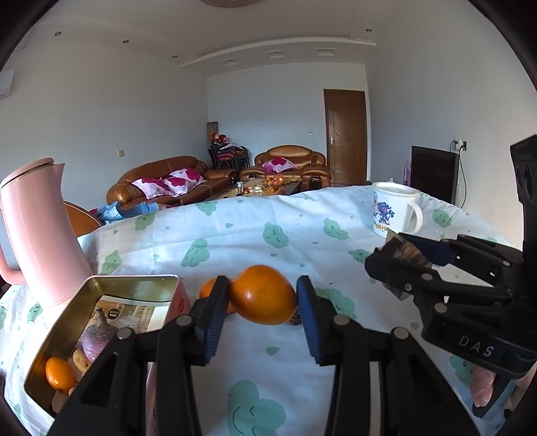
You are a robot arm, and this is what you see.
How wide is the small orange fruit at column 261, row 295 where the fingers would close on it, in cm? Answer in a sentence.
The physical width of the small orange fruit at column 261, row 295 comes out to 3.8 centimetres.
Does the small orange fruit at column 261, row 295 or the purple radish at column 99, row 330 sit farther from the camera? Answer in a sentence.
Comparing the purple radish at column 99, row 330 and the small orange fruit at column 261, row 295, the more distant object is the purple radish.
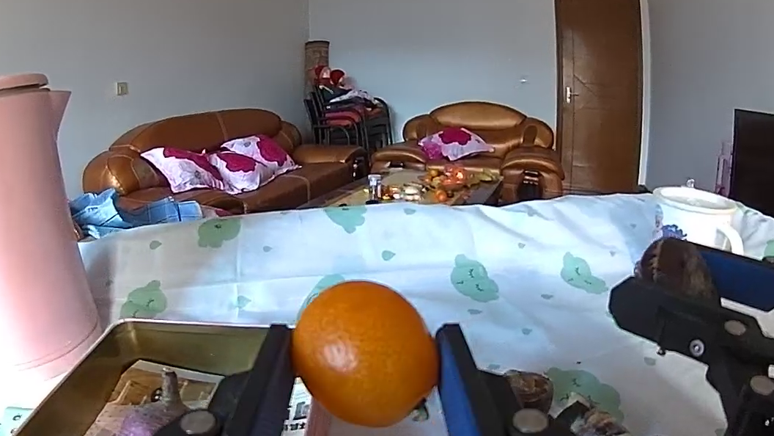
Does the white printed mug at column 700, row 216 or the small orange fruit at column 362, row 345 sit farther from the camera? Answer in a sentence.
Comparing the small orange fruit at column 362, row 345 and the white printed mug at column 700, row 216, the more distant object is the white printed mug.
